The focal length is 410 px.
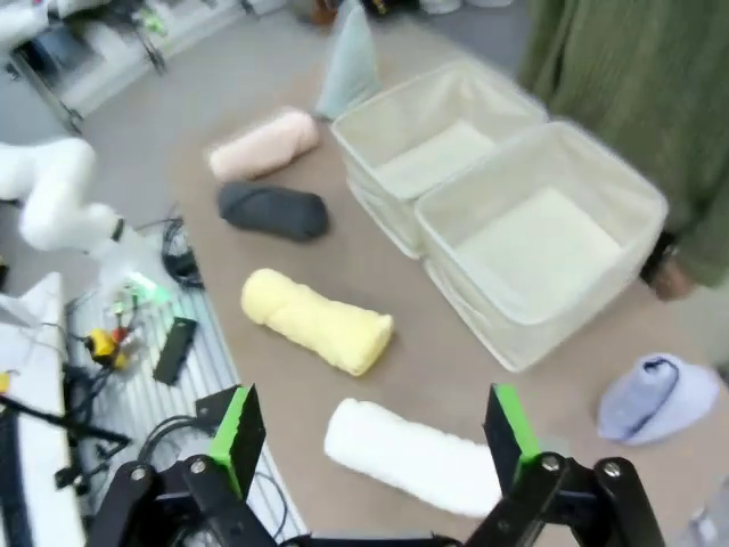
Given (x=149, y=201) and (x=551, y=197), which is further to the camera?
(x=149, y=201)

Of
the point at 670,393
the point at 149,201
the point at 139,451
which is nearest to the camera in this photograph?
the point at 670,393

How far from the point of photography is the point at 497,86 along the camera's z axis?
0.609 m

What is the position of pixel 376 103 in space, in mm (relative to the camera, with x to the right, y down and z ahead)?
(18, -294, 631)

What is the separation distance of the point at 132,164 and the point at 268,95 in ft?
6.911

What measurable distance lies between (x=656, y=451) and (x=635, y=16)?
566 mm

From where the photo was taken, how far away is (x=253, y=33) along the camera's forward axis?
311.7 cm

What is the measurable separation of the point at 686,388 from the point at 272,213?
63.3 cm

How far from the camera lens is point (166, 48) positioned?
330.7cm

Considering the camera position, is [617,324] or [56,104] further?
[56,104]

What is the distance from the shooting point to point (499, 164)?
53.9 cm

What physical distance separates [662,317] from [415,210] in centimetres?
39.9

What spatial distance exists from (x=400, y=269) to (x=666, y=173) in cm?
43.6

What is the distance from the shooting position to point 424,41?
8.187ft

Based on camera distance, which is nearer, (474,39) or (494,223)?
(494,223)

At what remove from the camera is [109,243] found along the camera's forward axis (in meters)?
0.766

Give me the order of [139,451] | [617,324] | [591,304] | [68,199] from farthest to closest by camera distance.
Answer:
[139,451], [68,199], [617,324], [591,304]

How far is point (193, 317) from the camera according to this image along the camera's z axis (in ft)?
2.818

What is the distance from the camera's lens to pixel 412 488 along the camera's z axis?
16.44 inches

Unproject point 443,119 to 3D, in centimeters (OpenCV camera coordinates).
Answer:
(14.7, -30.8, 72.4)

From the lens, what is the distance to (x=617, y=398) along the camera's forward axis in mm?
364

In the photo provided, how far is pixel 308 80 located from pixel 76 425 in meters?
0.909

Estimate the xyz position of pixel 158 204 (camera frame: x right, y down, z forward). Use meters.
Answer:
(-1.213, -0.463, 2.194)
